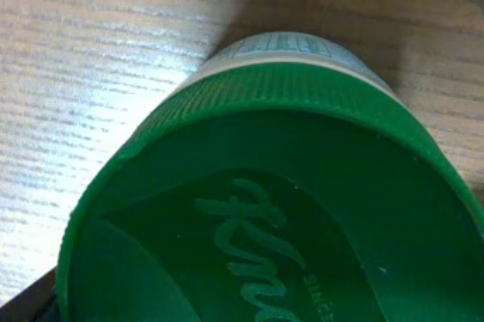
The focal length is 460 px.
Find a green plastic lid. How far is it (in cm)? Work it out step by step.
Pixel: (280, 243)
Endpoints: (72, 215), (483, 215)
Span in pixels = 483 - 72 = 411 px
Real span ≈ 5.5 cm
Depth = focal length · real span / span in pixels = 460 · 5.5 / 411 = 6.2 cm
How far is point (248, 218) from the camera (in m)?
0.063
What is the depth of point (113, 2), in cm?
13.8
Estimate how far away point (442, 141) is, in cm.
14.6
